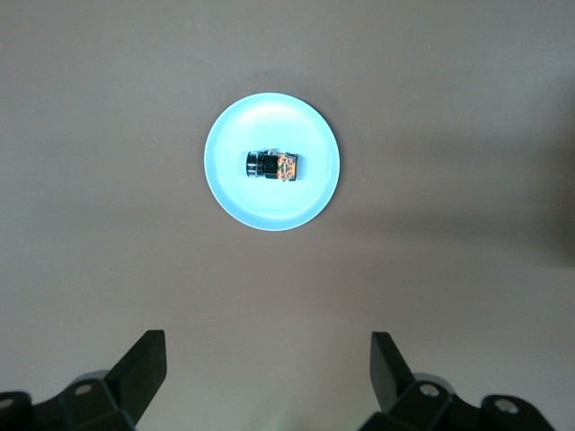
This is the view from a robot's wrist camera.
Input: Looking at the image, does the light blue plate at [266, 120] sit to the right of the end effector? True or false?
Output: False.
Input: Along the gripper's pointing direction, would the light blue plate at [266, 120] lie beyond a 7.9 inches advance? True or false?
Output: True.
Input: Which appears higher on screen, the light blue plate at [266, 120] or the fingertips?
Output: The light blue plate at [266, 120].
